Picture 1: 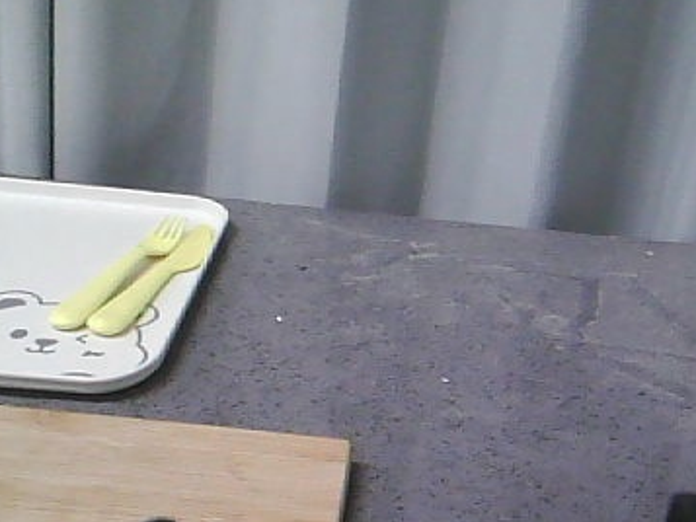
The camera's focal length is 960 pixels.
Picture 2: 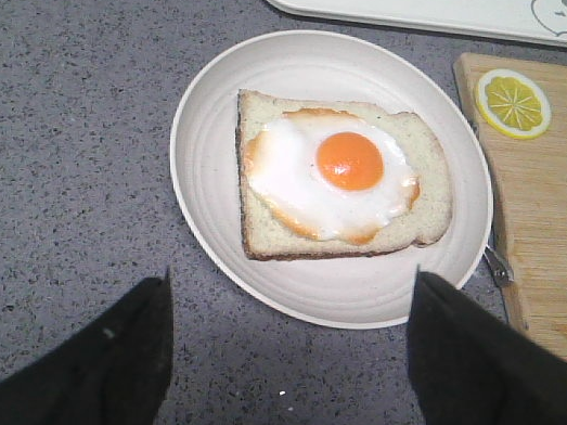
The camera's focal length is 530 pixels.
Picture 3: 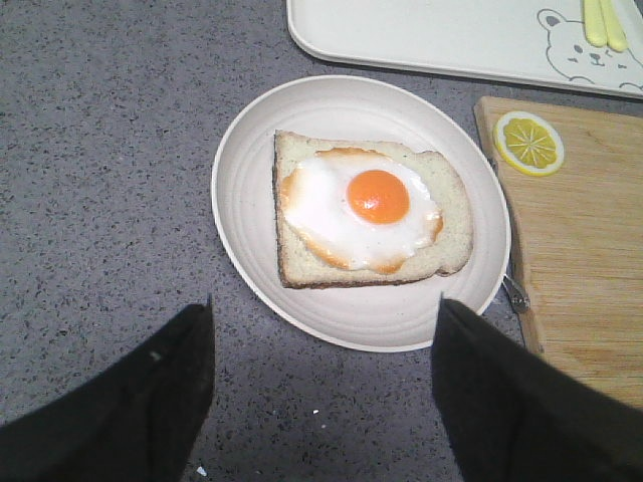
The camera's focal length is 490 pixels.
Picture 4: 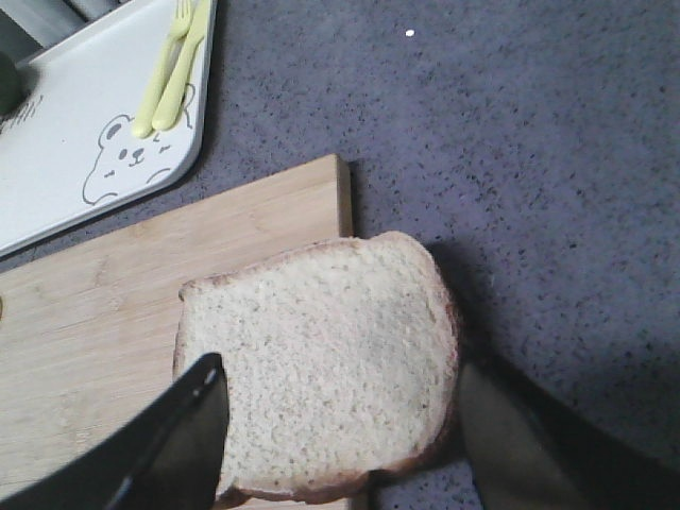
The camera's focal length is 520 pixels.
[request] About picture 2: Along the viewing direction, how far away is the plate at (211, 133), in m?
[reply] 0.328 metres
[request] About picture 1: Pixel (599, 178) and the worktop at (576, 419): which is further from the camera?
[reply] pixel (599, 178)
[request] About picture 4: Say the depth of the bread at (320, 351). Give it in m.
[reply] 0.217 metres
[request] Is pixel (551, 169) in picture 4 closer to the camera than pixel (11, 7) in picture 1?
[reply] yes
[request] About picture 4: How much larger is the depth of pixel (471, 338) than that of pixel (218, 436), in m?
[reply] 0.121 metres
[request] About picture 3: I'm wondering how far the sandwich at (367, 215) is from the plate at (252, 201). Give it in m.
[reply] 0.075 metres
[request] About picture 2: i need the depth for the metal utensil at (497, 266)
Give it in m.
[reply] 0.334 metres
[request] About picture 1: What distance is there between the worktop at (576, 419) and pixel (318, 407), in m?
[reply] 0.142 metres
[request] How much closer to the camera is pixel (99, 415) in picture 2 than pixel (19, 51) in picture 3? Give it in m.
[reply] 0.253 metres
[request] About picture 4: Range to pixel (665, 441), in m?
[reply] 0.176 metres
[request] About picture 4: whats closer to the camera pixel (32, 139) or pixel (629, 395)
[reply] pixel (629, 395)
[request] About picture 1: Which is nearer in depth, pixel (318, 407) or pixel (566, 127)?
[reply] pixel (318, 407)
